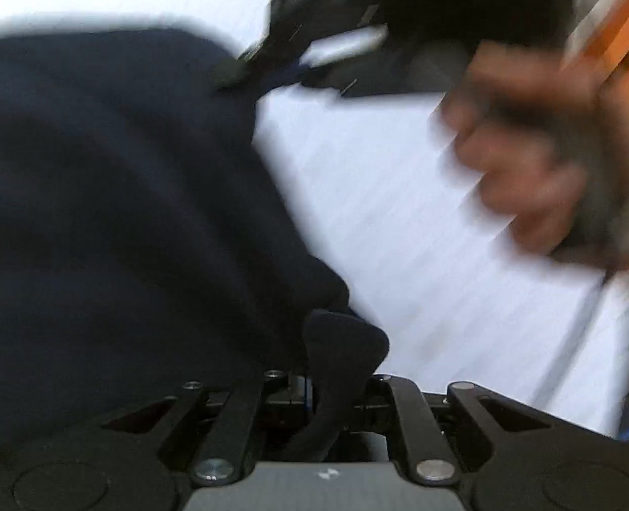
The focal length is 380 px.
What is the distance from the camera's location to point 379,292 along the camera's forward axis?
0.996 feet

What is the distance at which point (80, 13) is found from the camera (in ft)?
1.404

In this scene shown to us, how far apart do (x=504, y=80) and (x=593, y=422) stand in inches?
16.79

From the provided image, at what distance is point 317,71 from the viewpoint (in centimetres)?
18.7

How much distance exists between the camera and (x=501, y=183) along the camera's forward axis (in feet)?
0.406

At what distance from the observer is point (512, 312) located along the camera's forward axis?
386 mm

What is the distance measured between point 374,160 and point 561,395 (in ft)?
1.184

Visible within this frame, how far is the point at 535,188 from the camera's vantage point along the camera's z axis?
0.116 m

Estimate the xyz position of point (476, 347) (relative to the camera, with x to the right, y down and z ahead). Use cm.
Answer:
(14.7, 8.4, 31.7)

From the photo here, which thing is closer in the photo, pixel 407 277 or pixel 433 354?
pixel 433 354

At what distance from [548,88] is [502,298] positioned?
330 millimetres

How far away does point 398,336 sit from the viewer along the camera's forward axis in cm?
28.2

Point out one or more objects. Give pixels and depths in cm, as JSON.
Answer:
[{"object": "bed", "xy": [389, 193], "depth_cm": 42.4}]

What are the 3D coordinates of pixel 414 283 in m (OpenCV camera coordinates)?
(0.090, 0.025, 0.334)

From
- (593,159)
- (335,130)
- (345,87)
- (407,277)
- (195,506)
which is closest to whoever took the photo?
(195,506)

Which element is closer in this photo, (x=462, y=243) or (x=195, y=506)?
(x=195, y=506)

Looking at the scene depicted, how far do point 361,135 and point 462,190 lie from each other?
0.586ft

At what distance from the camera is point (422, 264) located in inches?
14.19
